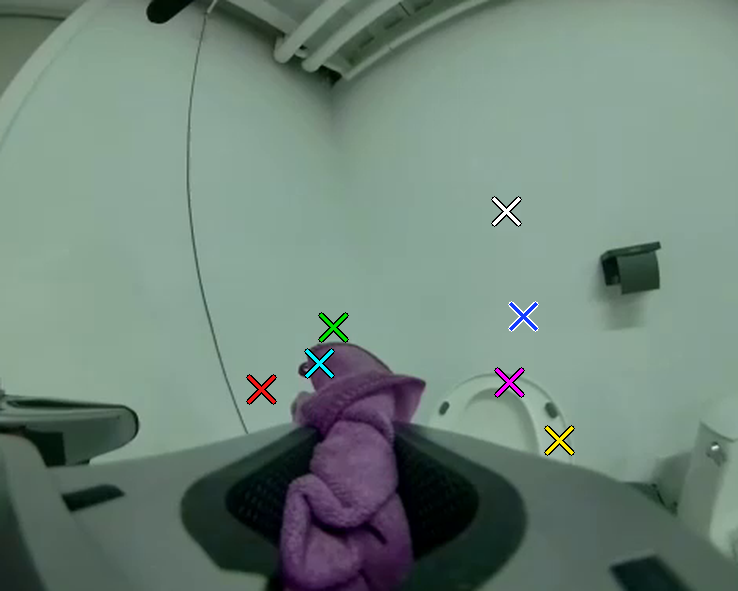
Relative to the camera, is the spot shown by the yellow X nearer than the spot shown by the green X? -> yes
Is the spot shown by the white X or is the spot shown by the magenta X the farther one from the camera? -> spot shown by the white X
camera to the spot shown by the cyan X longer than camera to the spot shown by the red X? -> no
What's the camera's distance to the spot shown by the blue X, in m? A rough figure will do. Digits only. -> 0.74
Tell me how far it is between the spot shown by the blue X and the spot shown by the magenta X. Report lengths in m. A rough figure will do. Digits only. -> 0.35
